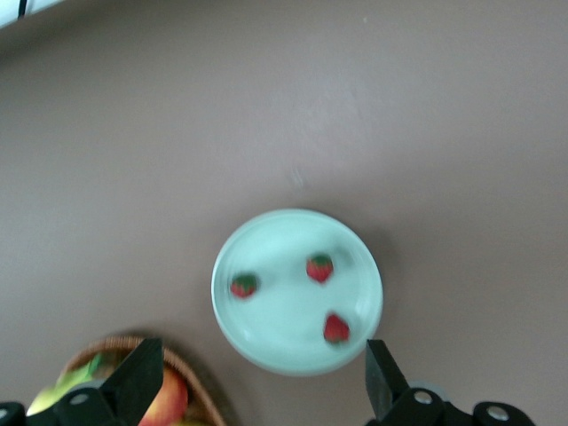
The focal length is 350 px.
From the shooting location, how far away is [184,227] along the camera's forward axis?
421 mm

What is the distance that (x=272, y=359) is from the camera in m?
0.42

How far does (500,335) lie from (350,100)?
1.073ft

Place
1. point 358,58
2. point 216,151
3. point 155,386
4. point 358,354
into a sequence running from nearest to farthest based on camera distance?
1. point 155,386
2. point 358,58
3. point 216,151
4. point 358,354

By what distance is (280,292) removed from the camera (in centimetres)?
41.6

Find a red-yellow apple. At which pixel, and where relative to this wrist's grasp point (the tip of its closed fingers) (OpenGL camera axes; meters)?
[164,400], offset (-0.130, -0.149, -0.227)

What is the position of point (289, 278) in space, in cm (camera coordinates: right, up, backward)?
(0.4, -7.3, -41.2)

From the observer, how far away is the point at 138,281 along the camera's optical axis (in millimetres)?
439

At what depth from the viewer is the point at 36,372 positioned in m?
0.48

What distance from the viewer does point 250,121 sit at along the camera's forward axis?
0.39 metres

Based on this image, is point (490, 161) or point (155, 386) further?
point (490, 161)

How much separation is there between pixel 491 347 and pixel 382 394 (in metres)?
0.37

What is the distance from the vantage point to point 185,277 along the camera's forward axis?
43.2 cm

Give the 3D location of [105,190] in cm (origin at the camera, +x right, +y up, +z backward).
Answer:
(-22.4, 3.3, -42.2)

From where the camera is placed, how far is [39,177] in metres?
0.43

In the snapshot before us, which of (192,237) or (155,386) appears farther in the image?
(192,237)

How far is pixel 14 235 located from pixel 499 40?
2.028ft

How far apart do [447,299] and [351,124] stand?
0.23 metres
